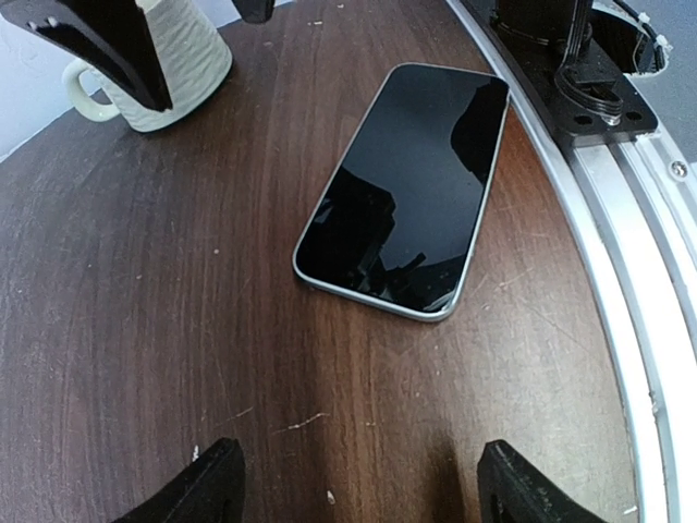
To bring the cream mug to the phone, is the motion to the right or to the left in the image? Right.
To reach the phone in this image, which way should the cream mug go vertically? Down.
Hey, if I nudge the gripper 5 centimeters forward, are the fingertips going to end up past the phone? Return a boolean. False
